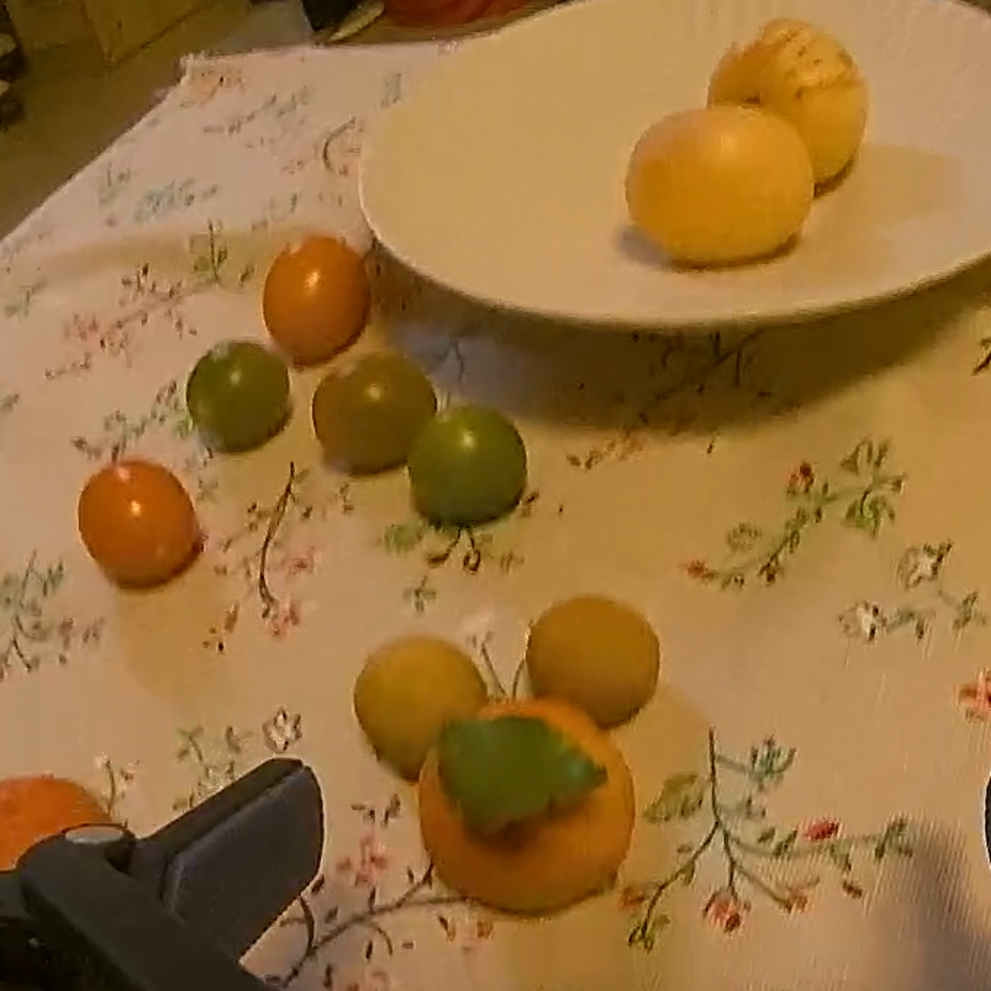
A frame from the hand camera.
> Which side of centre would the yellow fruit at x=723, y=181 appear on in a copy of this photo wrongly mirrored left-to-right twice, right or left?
Right.
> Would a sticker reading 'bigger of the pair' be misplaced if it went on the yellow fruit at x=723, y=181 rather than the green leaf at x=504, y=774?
No.
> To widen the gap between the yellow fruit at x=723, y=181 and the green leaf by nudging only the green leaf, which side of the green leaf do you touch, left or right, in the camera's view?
Right.
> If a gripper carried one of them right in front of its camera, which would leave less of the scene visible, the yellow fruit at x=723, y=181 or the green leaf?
The yellow fruit.
